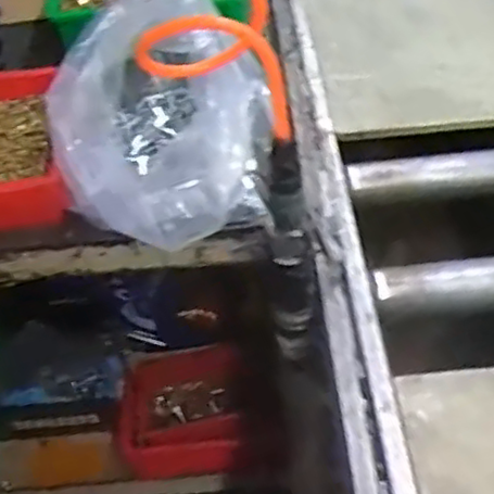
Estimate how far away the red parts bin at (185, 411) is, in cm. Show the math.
Edge pixels: (119, 411), (252, 412)
Real size: about 17.1 cm
Size in pixels = sqrt((252 - 119)^2 + (412 - 411)^2) = 133 px
Focal length: about 750 px
Distance from the camera = focal length * real size / size in pixels = 750 * 17.1 / 133 = 96.4 cm
